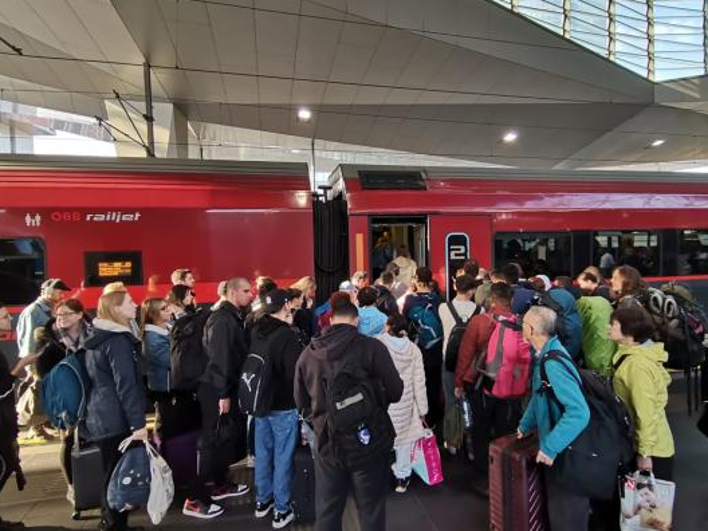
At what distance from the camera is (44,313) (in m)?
4.77

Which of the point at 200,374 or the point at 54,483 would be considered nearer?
the point at 200,374

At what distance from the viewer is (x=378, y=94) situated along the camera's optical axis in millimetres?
13000

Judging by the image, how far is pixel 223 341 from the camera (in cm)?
324

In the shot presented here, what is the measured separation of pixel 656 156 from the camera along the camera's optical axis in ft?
69.1

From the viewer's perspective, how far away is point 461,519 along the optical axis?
10.5 feet

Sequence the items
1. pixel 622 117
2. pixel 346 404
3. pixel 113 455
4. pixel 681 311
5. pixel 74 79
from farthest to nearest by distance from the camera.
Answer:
pixel 622 117 > pixel 74 79 > pixel 681 311 > pixel 113 455 > pixel 346 404

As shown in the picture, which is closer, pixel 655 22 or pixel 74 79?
pixel 74 79

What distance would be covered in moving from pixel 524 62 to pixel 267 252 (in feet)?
31.0

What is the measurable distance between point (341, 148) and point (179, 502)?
17762 mm

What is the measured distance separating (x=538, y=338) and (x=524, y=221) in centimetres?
531

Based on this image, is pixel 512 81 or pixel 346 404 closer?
pixel 346 404

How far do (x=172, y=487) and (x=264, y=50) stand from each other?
9.91 meters

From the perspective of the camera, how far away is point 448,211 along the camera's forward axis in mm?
6871

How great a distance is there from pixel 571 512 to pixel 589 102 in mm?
15003

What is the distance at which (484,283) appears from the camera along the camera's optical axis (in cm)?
456

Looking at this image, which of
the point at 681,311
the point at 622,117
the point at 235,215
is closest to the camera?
the point at 681,311

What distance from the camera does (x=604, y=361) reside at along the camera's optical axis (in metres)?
3.72

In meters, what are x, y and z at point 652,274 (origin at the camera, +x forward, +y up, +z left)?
(7.93, -0.16, -5.56)

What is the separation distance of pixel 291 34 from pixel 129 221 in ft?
20.0

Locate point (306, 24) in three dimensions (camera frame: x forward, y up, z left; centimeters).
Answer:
(941, 515, 101)

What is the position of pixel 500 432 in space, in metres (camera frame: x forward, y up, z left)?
(3.72, -1.43, -1.27)

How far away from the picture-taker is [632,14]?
633 inches
